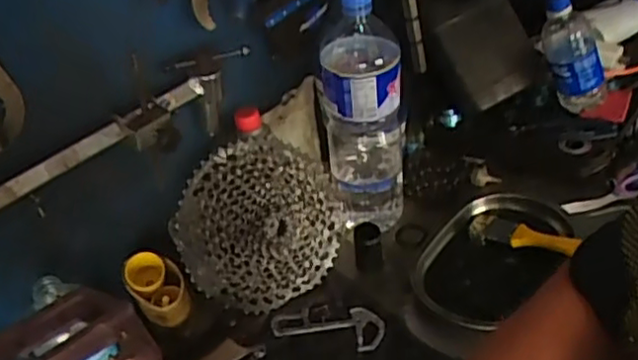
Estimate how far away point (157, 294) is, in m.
0.674
